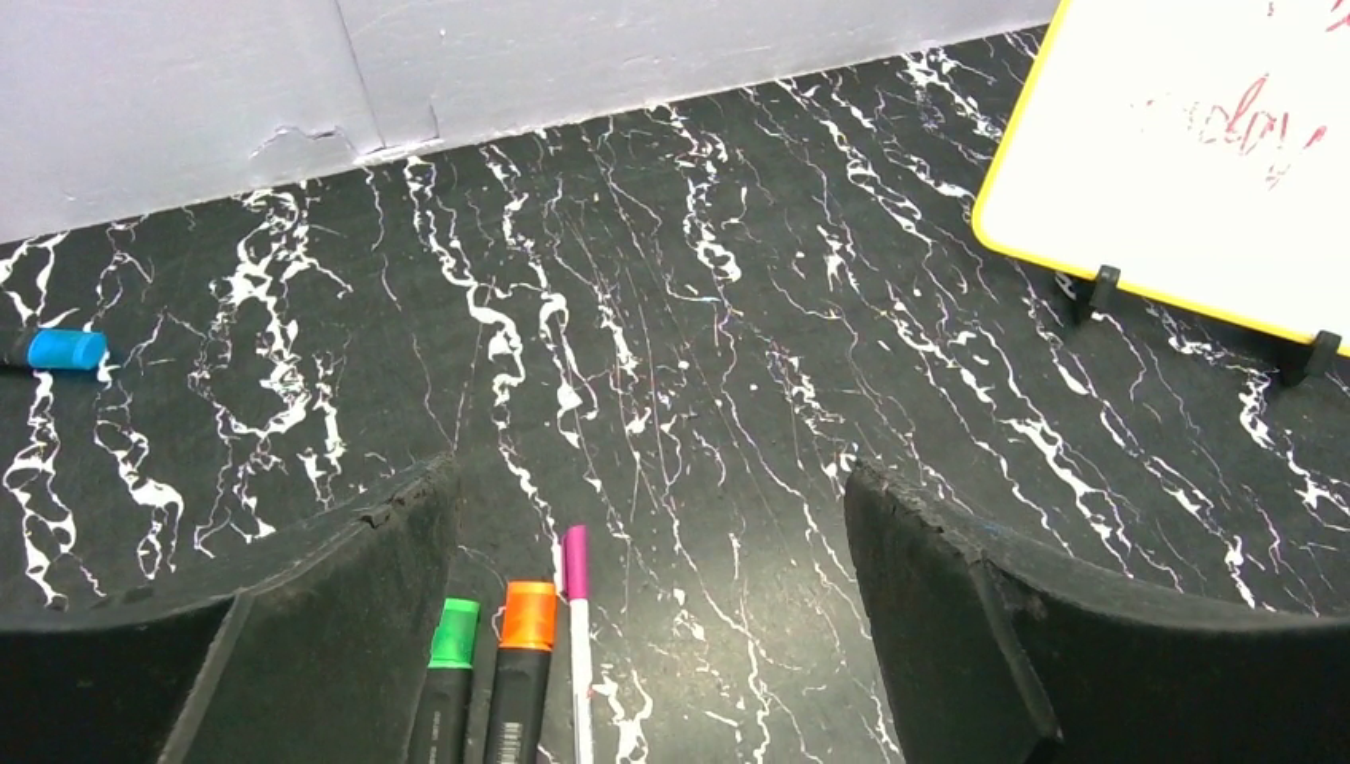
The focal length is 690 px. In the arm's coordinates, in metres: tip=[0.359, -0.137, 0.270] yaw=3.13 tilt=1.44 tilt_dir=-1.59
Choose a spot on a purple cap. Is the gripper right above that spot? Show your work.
Purple cap: at (573, 540)
Where the gripper would land: (622, 678)
Offset right in the image ≈ -0.030 m
Offset up in the image ≈ 0.072 m
Image right, in the arm's axes = (cos(yaw), sin(yaw)) = (cos(3.13), sin(3.13)) = (-1.000, 0.012)
Image up, in the arm's axes = (-sin(yaw), cos(yaw)) = (-0.012, -1.000)
Move = offset right × image right + offset up × image up = -0.030 × (-1.000, 0.012) + 0.072 × (-0.012, -1.000) = (0.029, -0.072) m
Target = tip + move = (0.359, -0.137) + (0.029, -0.072) = (0.388, -0.209) m
Distance to move = √(0.029² + (-0.072)²) = 0.078 m
Lined up (within 0.02 m)? 0.078 ≥ 0.02, so no
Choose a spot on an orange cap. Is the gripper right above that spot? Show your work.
Orange cap: at (532, 596)
Where the gripper would land: (622, 678)
Offset right in the image ≈ -0.049 m
Offset up in the image ≈ 0.037 m
Image right, in the arm's axes = (cos(yaw), sin(yaw)) = (cos(3.13), sin(3.13)) = (-1.000, 0.012)
Image up, in the arm's axes = (-sin(yaw), cos(yaw)) = (-0.012, -1.000)
Move = offset right × image right + offset up × image up = -0.049 × (-1.000, 0.012) + 0.037 × (-0.012, -1.000) = (0.049, -0.038) m
Target = tip + move = (0.359, -0.137) + (0.049, -0.038) = (0.408, -0.175) m
Distance to move = √(0.049² + (-0.038)²) = 0.062 m
Lined up (within 0.02 m)? 0.062 ≥ 0.02, so no
